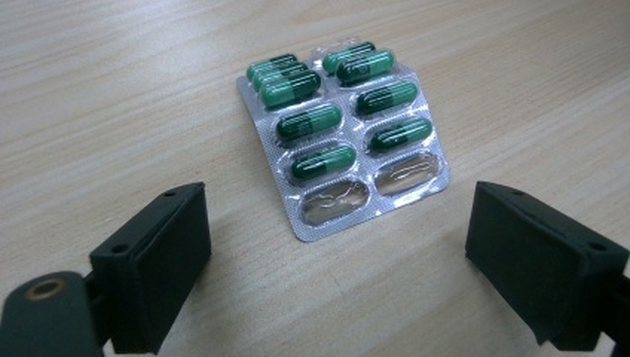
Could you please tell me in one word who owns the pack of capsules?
Unknown
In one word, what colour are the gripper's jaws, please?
Black
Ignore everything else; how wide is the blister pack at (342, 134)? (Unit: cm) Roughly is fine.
6 centimeters
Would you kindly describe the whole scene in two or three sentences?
A foil blister pack holding capsules lies on a surface with a wood-grain pattern. The two pockets at its near end look empty. Two gripper jaws reach in from the lower left and lower right of the view.
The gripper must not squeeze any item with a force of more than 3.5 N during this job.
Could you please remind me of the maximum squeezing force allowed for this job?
The maximum squeezing force allowed is 3.5 N.
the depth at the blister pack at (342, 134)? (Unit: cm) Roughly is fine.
11 centimeters
